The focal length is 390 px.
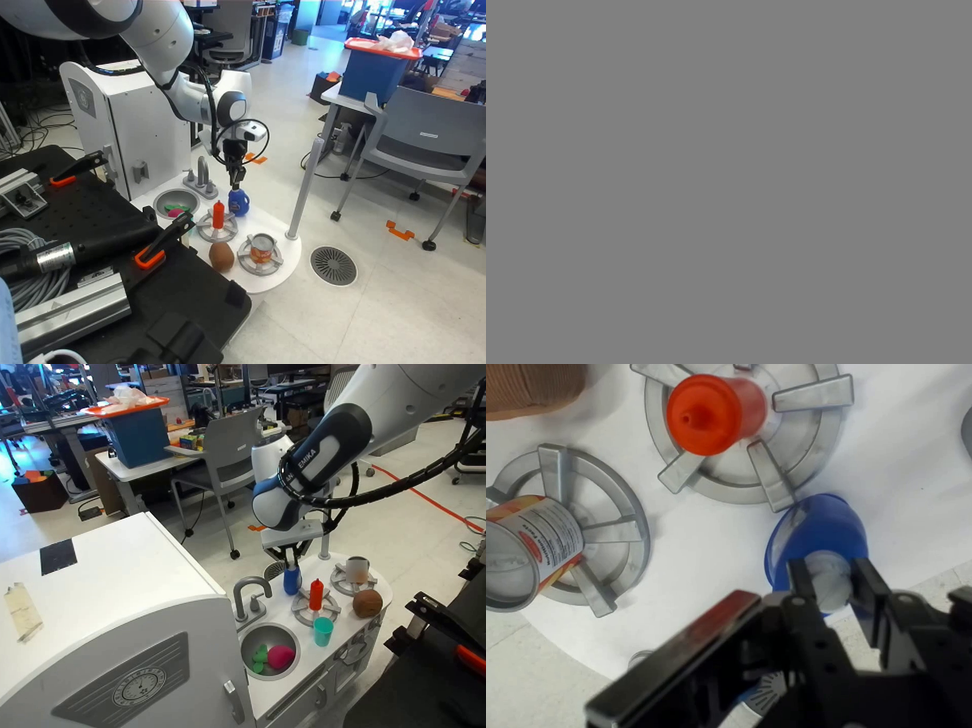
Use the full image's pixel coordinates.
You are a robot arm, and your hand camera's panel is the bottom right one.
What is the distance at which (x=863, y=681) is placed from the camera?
8.5cm

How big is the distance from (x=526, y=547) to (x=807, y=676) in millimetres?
213

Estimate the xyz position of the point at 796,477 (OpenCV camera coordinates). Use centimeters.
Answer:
(4.6, -4.7, 26.4)

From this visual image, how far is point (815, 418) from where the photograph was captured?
0.253 meters

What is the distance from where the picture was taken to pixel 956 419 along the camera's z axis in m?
0.234

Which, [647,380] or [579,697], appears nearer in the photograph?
[647,380]

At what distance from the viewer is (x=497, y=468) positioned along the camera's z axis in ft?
1.051

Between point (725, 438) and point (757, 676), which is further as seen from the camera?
point (725, 438)

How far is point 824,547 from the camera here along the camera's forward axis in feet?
0.625

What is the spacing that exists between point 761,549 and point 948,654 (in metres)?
0.208

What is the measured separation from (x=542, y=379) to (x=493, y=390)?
0.083 ft

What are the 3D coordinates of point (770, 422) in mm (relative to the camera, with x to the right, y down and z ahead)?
(27, -81, 256)

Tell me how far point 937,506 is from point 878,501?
0.039 m

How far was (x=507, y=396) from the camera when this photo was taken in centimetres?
22.7

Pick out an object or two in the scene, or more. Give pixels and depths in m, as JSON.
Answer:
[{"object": "brown ball", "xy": [510, 383], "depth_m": 0.222}, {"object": "red bottle", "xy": [707, 415], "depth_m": 0.173}, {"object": "can", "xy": [539, 540], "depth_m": 0.256}]

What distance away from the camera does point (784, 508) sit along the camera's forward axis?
25.5 centimetres

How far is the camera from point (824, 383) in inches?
9.02

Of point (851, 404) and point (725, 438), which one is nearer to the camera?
point (725, 438)
